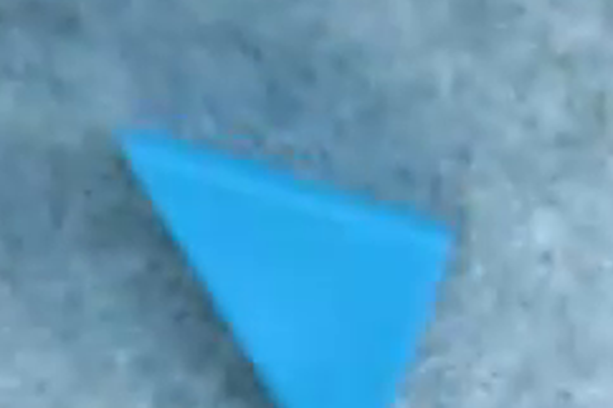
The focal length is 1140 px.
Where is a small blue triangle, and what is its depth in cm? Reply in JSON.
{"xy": [320, 274], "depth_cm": 11.9}
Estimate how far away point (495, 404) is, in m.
0.14
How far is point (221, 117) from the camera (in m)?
0.12
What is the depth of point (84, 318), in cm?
12.9
